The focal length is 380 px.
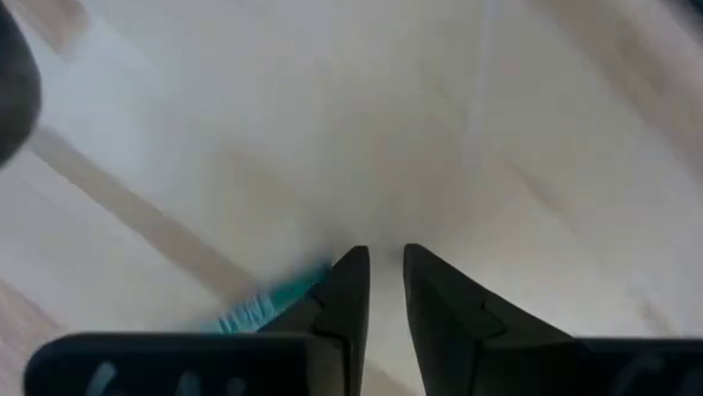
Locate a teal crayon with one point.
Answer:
[269,308]

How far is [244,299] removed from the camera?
11.8 cm

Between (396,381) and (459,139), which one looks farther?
(396,381)

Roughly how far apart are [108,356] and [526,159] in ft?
0.332

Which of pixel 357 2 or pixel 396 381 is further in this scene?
pixel 396 381

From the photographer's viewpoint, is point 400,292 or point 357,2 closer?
point 357,2

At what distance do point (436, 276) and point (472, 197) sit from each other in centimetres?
3.3

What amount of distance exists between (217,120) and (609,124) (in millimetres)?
105

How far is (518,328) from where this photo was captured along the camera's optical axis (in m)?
0.061

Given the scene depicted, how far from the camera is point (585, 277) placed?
0.112 m

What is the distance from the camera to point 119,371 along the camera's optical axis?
0.116 ft

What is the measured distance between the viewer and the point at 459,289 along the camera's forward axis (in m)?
0.076

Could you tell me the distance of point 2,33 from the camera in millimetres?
99

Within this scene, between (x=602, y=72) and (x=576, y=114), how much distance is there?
1.2cm

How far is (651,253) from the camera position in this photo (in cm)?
10.9

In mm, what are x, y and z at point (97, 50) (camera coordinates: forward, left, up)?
(99, 67, 39)

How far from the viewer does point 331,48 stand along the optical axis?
0.319 ft

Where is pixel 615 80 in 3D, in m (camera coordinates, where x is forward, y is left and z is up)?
(0.097, -0.068, 0.030)
